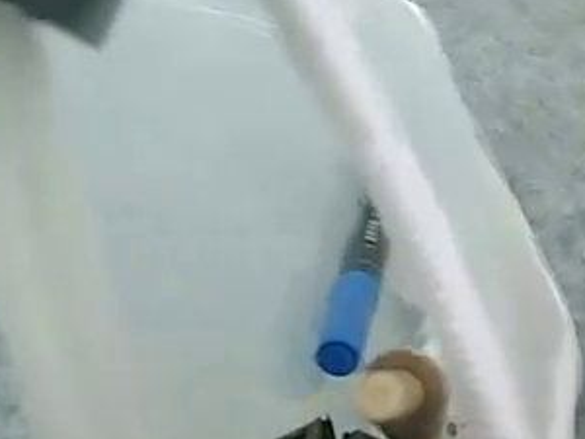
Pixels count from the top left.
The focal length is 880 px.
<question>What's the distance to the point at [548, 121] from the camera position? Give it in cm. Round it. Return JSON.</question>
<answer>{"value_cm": 34}</answer>
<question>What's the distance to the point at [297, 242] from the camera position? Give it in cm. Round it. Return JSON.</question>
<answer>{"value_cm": 27}</answer>
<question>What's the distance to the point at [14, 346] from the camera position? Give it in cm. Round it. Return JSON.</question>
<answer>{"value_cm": 25}</answer>
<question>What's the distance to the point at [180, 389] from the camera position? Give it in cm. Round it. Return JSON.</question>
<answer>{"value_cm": 23}</answer>
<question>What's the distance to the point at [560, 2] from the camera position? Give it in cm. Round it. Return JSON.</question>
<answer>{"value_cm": 39}</answer>
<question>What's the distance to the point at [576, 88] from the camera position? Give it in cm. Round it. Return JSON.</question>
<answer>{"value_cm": 35}</answer>
